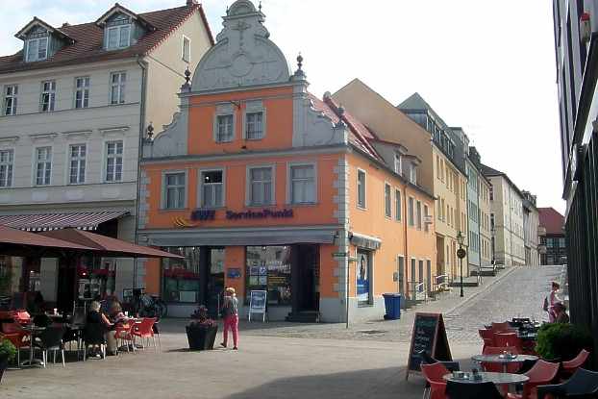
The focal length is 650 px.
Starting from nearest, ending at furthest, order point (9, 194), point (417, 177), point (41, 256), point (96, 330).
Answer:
point (96, 330)
point (41, 256)
point (9, 194)
point (417, 177)

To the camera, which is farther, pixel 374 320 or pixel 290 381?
pixel 374 320

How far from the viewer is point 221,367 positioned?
513 inches

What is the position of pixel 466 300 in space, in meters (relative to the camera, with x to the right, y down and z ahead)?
(8.78, 5.28, 33.81)

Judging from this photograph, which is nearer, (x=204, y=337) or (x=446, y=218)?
(x=204, y=337)

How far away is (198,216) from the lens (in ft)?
88.7

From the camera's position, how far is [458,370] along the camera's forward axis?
8.57m

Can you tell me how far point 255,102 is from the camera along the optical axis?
26.9 meters

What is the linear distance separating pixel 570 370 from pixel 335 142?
57.8 ft

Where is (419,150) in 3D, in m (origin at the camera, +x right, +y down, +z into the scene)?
(7.23, -2.94, 38.72)

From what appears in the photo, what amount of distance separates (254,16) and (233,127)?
4777mm

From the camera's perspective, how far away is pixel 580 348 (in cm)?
978

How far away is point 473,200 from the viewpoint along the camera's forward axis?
2288 inches

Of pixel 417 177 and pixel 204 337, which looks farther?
pixel 417 177

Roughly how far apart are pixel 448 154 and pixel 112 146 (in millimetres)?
25618

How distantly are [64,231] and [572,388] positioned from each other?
44.2 ft

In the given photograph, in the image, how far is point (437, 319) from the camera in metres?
11.7

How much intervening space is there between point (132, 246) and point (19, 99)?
17.9 meters

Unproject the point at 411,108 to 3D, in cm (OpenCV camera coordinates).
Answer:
(864, -699, 4944)

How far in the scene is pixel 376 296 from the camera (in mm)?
28000

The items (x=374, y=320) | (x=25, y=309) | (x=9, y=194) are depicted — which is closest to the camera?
(x=25, y=309)

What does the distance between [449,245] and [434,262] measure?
7.14 meters

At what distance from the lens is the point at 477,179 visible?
61344 millimetres
